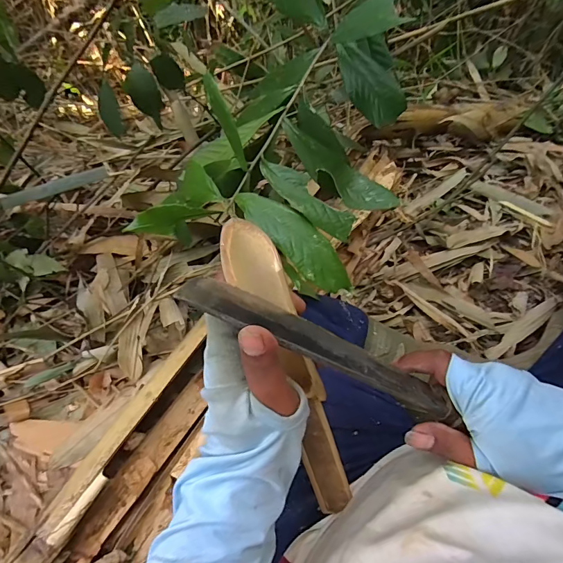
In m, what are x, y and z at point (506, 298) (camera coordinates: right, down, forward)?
(0.399, 0.030, 0.692)

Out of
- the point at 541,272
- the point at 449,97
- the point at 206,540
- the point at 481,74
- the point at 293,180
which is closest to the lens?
the point at 206,540

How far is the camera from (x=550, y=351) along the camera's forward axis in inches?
17.75

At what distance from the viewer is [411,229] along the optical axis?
0.746 metres

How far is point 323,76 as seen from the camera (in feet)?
2.313

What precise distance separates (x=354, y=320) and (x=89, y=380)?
0.414 m

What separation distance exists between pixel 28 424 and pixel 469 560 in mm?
586

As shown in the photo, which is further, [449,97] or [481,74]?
[481,74]

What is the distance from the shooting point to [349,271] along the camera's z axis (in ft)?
2.331

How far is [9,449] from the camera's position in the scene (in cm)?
55.9

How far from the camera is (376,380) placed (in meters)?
0.265

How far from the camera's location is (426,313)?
0.657 metres

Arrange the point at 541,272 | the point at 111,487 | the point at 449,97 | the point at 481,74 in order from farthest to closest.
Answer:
1. the point at 481,74
2. the point at 449,97
3. the point at 541,272
4. the point at 111,487

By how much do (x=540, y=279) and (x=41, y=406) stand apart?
86.0cm

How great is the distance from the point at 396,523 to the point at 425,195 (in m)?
0.680

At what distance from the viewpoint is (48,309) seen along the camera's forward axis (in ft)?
2.023

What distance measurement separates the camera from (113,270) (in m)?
0.672

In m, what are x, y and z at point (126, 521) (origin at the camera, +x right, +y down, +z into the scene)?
(-0.201, 0.312, 0.506)

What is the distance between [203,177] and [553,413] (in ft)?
1.380

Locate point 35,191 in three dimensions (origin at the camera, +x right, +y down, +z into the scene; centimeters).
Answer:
(-41.9, -15.4, 66.5)

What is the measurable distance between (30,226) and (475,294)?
2.611 ft

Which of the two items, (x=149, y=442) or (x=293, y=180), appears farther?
(x=149, y=442)

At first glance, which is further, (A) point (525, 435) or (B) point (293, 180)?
(B) point (293, 180)
